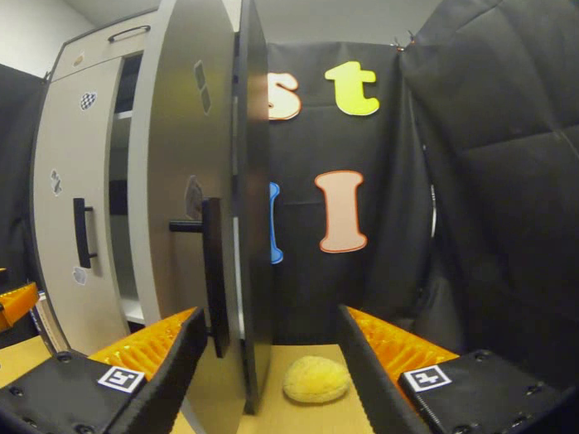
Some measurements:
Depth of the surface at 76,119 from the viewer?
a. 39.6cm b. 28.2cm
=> a
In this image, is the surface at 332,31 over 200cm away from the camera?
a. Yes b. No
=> b
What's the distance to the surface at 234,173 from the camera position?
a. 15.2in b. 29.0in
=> a
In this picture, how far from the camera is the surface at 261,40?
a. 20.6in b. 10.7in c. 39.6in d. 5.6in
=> a
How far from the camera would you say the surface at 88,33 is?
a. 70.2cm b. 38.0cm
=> b
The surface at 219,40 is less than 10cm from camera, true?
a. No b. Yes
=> a
